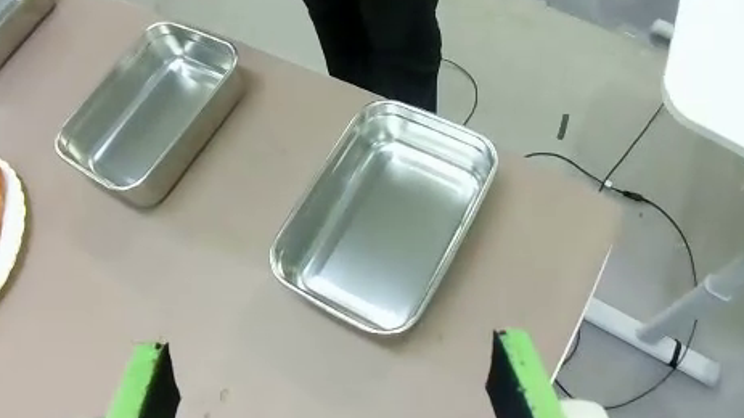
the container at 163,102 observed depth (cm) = 60.6
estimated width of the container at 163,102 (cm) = 18.8
